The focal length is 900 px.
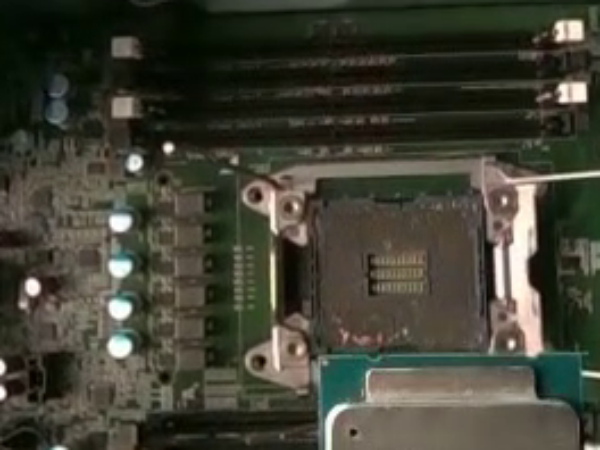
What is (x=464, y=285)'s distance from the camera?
11.77 inches

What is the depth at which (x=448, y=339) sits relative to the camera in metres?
0.300

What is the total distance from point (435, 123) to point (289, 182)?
53 mm

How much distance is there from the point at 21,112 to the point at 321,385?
0.678 ft

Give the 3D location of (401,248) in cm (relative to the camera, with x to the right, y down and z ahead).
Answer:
(3.4, 0.8, 30.2)

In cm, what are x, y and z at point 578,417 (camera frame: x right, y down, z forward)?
(4.5, 3.1, 14.7)

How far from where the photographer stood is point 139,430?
0.300 m

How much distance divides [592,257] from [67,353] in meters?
0.180

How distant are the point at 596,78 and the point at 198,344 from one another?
16.2cm

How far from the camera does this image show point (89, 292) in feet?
1.045

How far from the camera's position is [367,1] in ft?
0.976

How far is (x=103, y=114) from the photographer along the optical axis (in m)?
0.316

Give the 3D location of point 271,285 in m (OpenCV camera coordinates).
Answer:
(-0.009, 0.019, 0.304)

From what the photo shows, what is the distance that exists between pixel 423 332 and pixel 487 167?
0.193 ft

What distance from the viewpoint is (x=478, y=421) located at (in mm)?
148

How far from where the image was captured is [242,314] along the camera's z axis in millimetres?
312

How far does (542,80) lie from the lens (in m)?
0.294

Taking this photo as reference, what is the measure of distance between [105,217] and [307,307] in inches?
3.00
